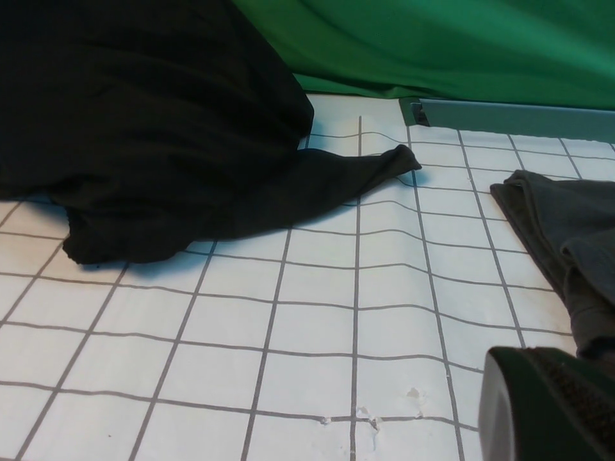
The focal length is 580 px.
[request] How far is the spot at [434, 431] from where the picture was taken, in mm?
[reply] The camera is 277mm from the spot at [434, 431].
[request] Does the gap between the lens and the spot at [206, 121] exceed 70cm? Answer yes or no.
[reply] no
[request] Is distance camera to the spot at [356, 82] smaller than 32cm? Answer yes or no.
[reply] no
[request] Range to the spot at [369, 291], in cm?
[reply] Roughly 36.1cm.
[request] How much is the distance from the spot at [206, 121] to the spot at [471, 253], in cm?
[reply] It's about 19.9cm.
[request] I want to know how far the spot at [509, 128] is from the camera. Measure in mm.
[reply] 561mm.
